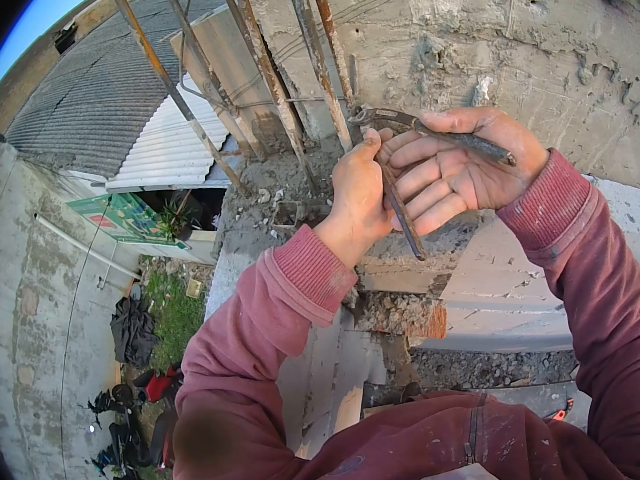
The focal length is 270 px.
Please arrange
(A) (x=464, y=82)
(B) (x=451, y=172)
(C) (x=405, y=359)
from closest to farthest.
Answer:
(B) (x=451, y=172) < (A) (x=464, y=82) < (C) (x=405, y=359)

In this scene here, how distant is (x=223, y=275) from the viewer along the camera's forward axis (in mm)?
364

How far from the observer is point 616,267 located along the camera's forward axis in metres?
0.115

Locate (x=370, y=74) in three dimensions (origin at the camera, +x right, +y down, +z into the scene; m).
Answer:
(0.051, -0.193, 0.272)

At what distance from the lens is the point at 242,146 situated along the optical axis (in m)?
0.441

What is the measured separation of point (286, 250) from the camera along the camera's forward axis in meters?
0.241

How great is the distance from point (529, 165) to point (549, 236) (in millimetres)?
56

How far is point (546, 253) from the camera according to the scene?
0.504ft

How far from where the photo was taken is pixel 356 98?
1.013 feet

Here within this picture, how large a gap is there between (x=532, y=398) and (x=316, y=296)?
57.33 inches

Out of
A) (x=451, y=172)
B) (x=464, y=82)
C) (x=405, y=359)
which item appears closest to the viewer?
(x=451, y=172)

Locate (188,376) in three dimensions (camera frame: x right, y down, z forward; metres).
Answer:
(-0.135, 0.128, 0.220)

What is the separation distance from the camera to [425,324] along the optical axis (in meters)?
0.580

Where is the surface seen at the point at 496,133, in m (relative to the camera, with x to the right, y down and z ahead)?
(0.117, -0.076, 0.149)

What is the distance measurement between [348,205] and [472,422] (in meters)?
0.263

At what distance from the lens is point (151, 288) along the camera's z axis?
418.2 centimetres

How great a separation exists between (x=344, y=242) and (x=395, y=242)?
6.90 inches

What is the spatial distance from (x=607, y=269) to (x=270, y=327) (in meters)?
0.288

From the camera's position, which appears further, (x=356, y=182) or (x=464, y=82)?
(x=464, y=82)

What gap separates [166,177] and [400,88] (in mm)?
2035

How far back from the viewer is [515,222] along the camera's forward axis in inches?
6.64

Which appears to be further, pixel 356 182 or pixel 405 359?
pixel 405 359
